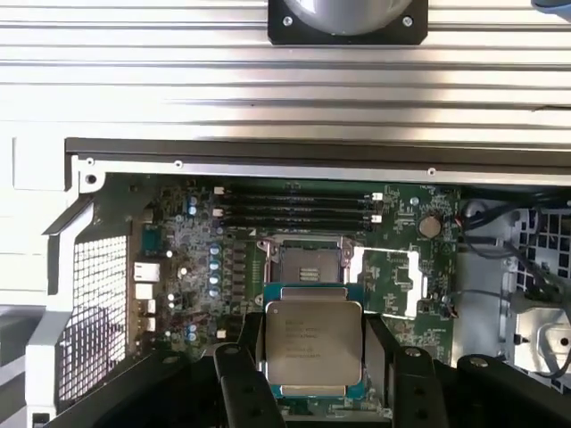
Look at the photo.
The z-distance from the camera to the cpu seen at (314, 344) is 15.7 cm.
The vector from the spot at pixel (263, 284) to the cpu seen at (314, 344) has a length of 19.0 cm.
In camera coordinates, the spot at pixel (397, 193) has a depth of 33.9 cm.
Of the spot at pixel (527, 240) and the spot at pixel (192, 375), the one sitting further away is the spot at pixel (527, 240).
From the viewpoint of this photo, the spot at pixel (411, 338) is 34.6 cm away.
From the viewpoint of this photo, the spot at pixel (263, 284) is 34.4 cm away.
